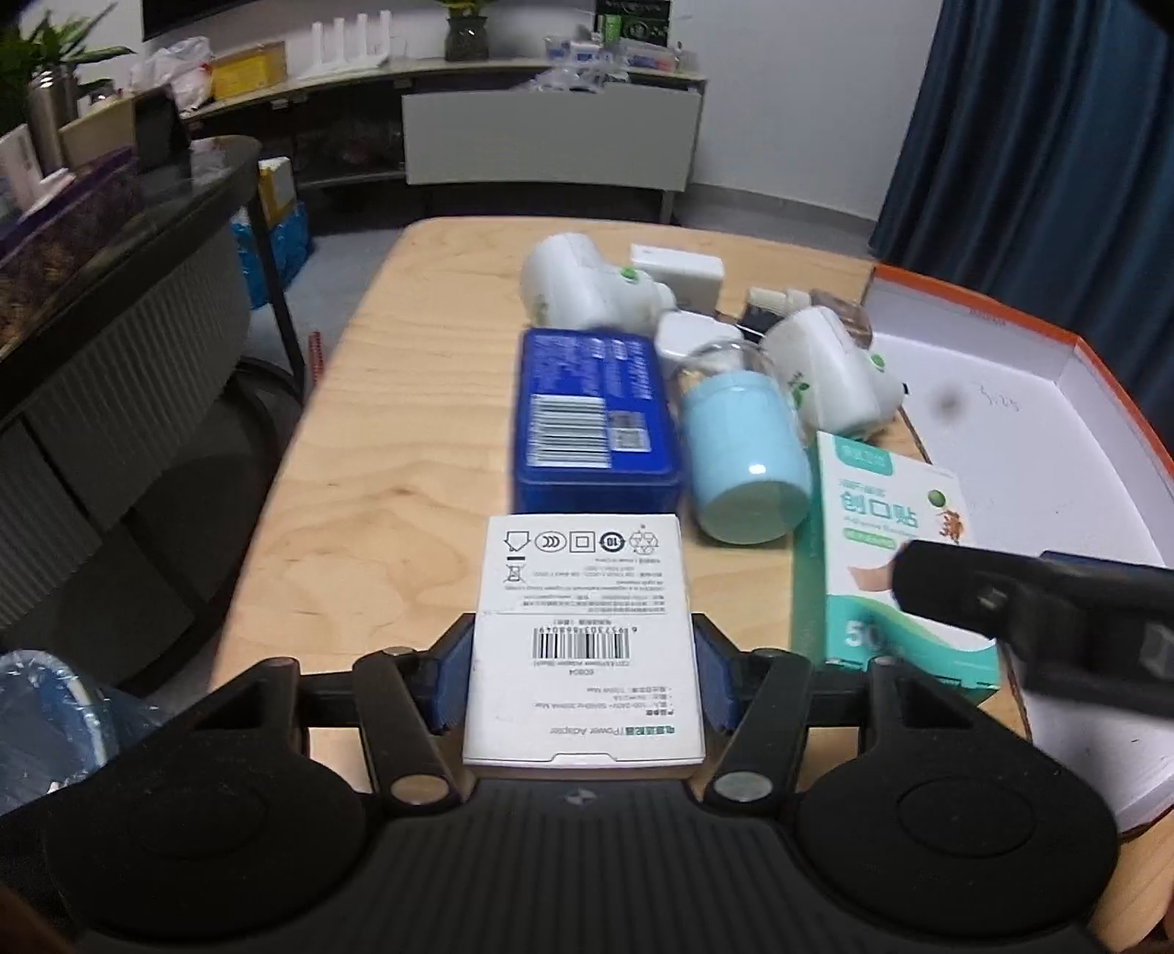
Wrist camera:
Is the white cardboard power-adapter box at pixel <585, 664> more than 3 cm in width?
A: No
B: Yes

B

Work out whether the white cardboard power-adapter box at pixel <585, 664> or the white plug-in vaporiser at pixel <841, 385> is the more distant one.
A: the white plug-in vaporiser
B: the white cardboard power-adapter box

A

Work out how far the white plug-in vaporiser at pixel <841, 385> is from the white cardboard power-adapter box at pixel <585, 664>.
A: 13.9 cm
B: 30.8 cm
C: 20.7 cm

A

